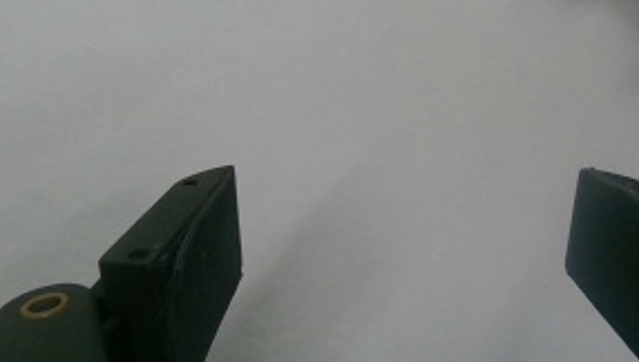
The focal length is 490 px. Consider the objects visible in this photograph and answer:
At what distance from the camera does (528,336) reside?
0.15m

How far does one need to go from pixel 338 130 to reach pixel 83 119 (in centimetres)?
8.2

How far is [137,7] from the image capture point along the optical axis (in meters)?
0.18

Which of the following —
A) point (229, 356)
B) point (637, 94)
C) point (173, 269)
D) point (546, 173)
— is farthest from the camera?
point (637, 94)

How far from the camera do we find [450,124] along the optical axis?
0.639 ft

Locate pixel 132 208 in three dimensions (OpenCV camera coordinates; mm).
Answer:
(-53, 8, 143)

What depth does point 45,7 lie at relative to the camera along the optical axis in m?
0.17

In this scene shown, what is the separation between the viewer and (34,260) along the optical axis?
0.13 m

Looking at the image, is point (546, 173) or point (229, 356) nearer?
point (229, 356)

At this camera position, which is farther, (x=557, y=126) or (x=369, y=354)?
(x=557, y=126)

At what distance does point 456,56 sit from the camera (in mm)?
218

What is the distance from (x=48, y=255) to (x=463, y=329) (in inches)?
4.73

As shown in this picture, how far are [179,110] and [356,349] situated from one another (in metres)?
0.10

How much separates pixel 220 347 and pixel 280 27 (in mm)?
126

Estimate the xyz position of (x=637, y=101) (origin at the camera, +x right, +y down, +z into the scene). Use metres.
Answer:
(0.166, -0.041, 0.241)

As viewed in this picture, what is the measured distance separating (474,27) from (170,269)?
0.692 feet

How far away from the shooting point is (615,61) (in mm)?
254

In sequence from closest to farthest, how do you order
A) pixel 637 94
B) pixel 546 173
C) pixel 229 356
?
pixel 229 356 → pixel 546 173 → pixel 637 94

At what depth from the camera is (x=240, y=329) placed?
0.13 m

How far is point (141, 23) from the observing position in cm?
18.0

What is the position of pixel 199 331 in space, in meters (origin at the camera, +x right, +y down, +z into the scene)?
(-0.019, 0.024, 0.078)
